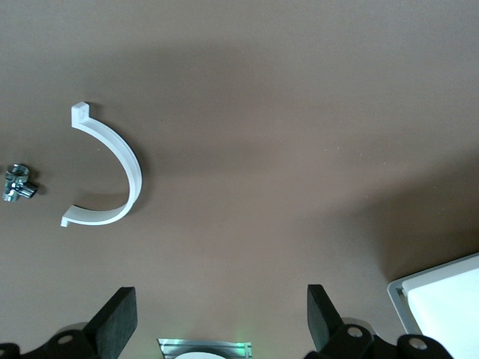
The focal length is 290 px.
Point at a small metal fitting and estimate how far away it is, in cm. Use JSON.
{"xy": [19, 183], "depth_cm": 40.0}
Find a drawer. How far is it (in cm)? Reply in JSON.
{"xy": [441, 299], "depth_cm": 42.5}
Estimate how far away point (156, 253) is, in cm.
47.0
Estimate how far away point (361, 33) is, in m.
0.289
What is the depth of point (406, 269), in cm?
44.9
